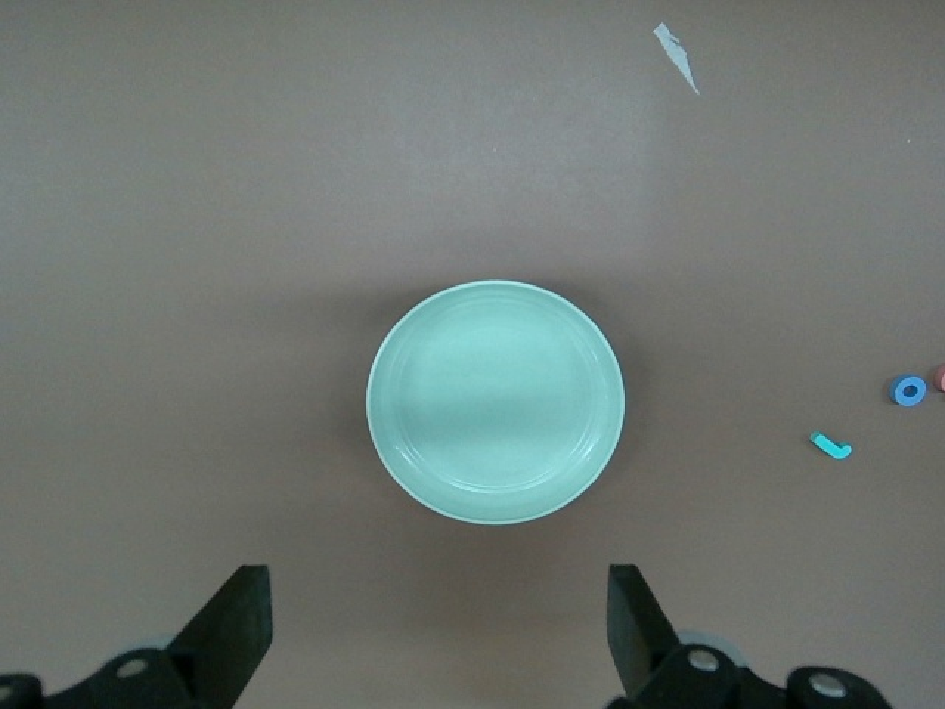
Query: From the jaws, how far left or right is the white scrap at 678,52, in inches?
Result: 6.0 right
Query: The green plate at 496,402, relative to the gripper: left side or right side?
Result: right
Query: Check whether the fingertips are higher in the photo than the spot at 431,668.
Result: yes
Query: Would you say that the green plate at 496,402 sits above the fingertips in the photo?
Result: yes
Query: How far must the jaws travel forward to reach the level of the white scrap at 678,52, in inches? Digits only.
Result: 10.2
